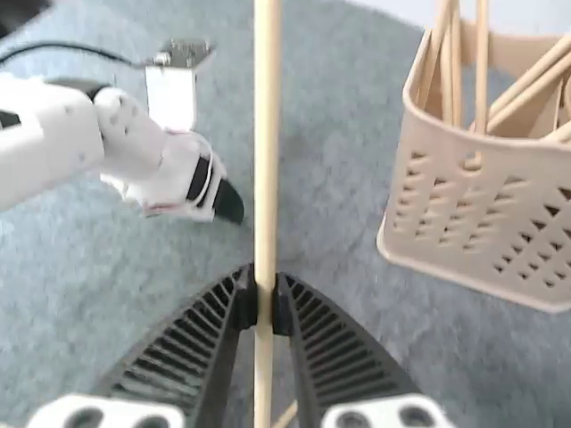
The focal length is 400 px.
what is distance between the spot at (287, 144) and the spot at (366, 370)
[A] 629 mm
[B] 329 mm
B
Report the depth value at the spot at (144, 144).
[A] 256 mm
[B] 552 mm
A
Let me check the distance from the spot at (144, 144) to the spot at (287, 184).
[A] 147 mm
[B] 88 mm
A
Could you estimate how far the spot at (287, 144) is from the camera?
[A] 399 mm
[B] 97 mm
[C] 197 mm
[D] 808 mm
A
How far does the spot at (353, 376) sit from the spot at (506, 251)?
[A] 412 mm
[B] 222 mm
B
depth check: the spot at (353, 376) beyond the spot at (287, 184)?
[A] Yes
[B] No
B
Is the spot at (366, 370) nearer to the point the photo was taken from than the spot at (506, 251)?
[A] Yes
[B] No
A
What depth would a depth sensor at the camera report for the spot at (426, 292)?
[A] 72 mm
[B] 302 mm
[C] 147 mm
B
